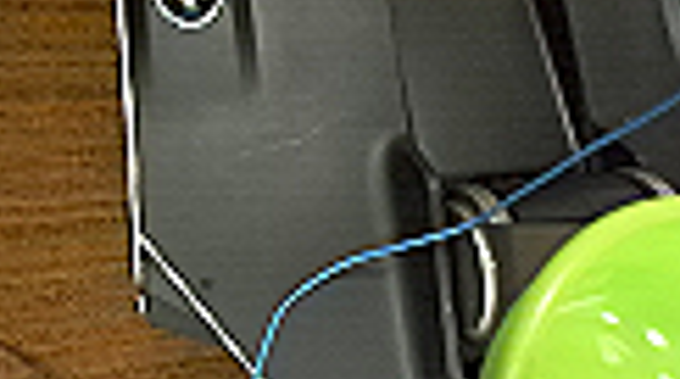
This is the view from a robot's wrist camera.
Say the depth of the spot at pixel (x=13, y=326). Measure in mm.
Around 612 mm
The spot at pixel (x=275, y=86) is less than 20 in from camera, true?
Yes
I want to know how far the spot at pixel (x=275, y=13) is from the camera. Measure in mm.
Around 441 mm
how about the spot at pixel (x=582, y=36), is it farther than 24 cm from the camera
Yes
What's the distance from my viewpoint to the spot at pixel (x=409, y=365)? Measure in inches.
Around 15.6 in
